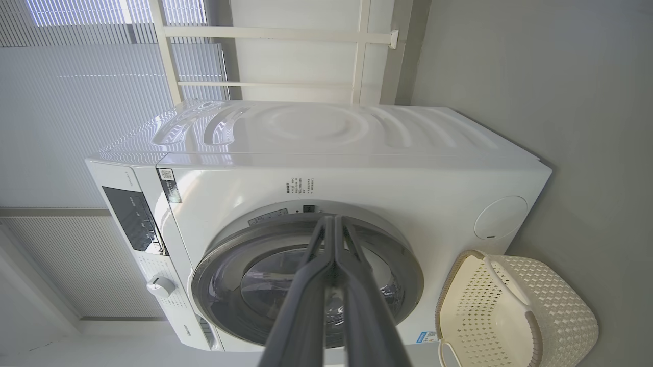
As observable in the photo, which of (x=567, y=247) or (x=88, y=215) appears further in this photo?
(x=88, y=215)

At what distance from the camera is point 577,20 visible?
0.362 meters

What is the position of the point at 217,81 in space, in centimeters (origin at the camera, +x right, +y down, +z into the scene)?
(-49.5, -46.3, 112.0)

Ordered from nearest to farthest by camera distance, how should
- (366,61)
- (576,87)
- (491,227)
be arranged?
1. (576,87)
2. (491,227)
3. (366,61)

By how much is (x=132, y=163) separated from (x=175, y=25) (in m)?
0.915

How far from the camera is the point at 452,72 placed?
0.739m

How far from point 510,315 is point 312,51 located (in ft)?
3.641

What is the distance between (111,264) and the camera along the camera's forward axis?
5.471ft

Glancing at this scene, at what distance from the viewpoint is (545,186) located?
44.1 centimetres

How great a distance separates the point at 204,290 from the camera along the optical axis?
0.437 meters

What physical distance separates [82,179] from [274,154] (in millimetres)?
1560

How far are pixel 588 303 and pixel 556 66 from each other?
388 millimetres

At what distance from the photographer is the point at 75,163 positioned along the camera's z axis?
1280 millimetres

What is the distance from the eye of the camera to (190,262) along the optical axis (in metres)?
0.477

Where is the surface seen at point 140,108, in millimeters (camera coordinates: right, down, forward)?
(-879, -351, 1149)

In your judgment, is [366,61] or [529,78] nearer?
[529,78]

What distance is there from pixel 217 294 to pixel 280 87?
939 millimetres

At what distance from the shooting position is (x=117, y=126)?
1.186m

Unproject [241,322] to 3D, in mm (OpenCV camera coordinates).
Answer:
(-178, 293, 515)

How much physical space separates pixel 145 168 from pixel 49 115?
1363mm

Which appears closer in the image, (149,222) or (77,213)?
(149,222)

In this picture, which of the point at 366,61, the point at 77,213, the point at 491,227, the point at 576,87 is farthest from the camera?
the point at 77,213

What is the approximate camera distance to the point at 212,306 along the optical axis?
1.514 ft
